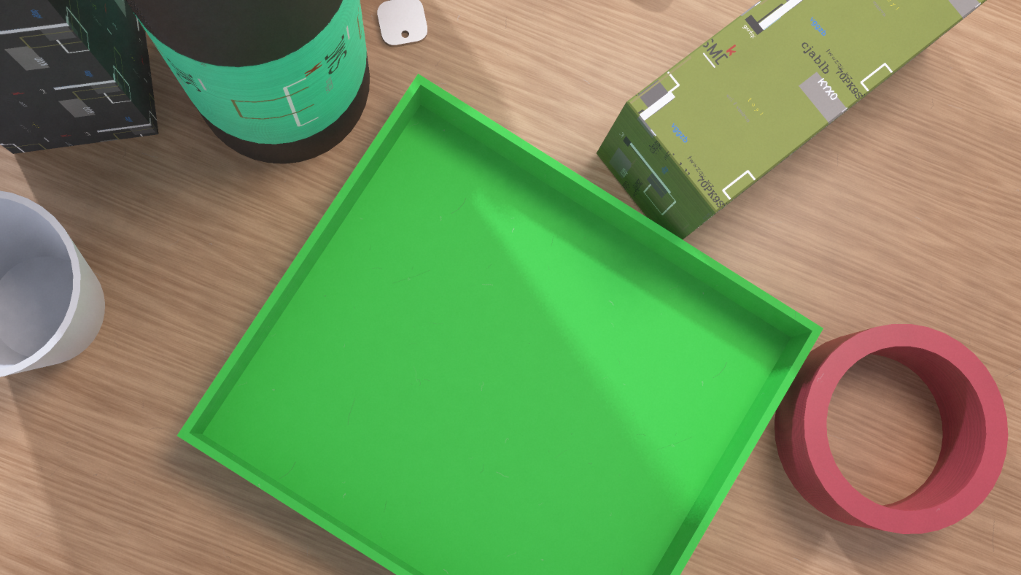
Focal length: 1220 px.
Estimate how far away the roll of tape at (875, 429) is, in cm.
55.5
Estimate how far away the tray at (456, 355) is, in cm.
56.7
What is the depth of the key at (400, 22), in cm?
62.4
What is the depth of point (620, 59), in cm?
62.9
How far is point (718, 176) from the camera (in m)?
0.53
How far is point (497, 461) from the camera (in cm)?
59.4
